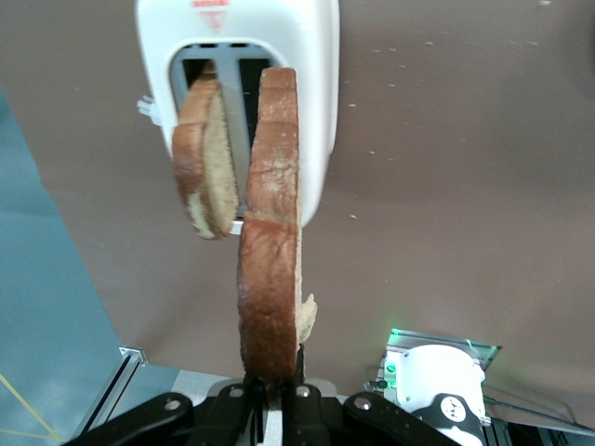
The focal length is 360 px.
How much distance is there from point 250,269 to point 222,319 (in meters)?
0.63

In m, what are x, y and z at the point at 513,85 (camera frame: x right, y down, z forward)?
(0.226, -0.150, 0.378)

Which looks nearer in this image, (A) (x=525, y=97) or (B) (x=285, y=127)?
(B) (x=285, y=127)

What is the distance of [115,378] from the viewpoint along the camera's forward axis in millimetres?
797

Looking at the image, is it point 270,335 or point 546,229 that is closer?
point 270,335

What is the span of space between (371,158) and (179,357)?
63.7cm

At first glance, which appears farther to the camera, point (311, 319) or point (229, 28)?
point (229, 28)

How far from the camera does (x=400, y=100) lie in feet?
1.32

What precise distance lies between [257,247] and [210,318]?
24.98 inches

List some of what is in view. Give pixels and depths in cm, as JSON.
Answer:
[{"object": "toast slice", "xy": [270, 233], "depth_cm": 11.6}]

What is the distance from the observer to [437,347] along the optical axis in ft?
2.08

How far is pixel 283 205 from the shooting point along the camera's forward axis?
122mm

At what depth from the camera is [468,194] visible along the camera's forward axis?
0.46 m

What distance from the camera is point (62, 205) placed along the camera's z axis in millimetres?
573

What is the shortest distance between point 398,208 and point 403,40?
8.27 inches

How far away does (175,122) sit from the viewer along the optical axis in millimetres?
279

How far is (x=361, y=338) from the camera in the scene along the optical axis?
0.68 m

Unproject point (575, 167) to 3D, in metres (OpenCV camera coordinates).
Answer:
(0.326, -0.070, 0.422)
